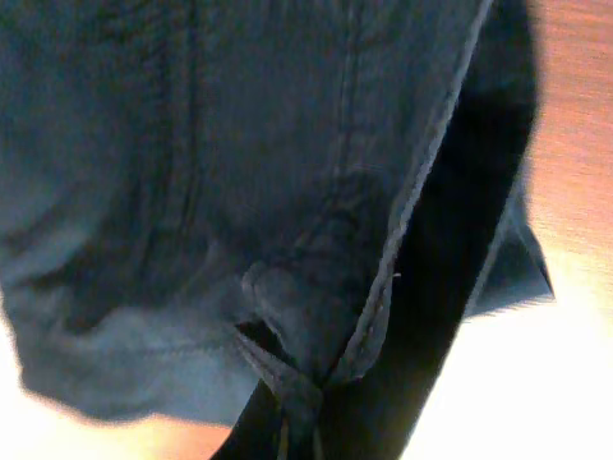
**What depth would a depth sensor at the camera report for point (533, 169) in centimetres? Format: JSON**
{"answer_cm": 21.7}

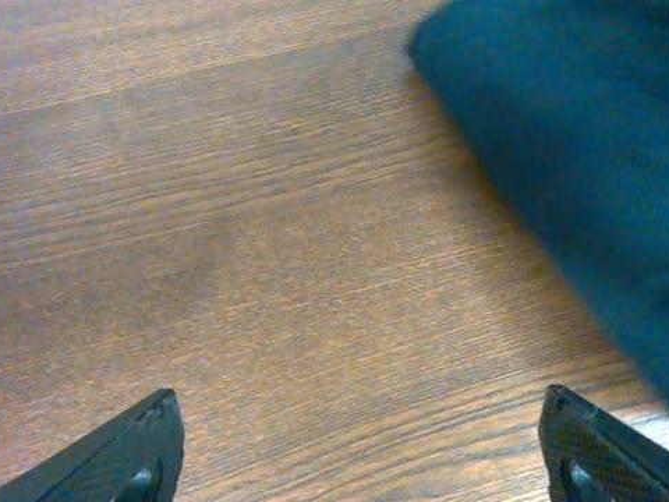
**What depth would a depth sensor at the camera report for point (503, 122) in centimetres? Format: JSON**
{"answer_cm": 25.6}

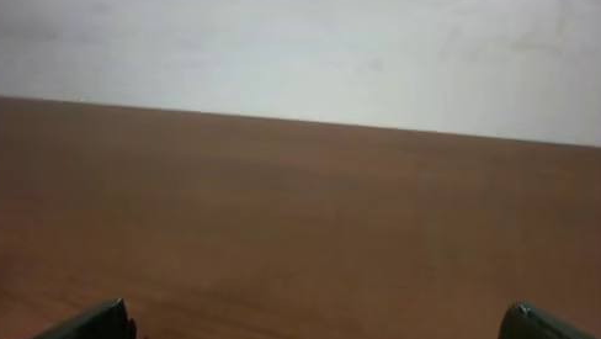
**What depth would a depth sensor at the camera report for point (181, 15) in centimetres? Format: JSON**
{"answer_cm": 63.0}

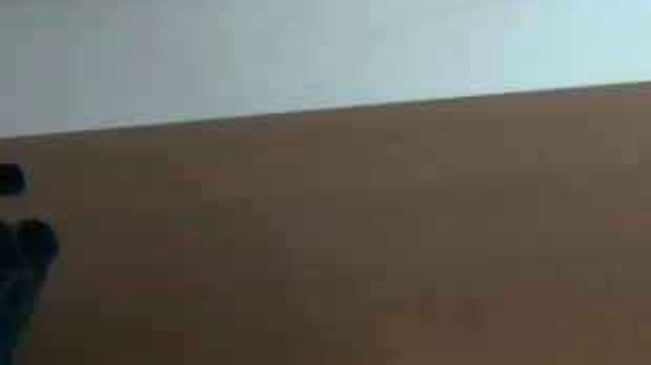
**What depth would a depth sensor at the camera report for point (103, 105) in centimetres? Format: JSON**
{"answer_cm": 64.4}

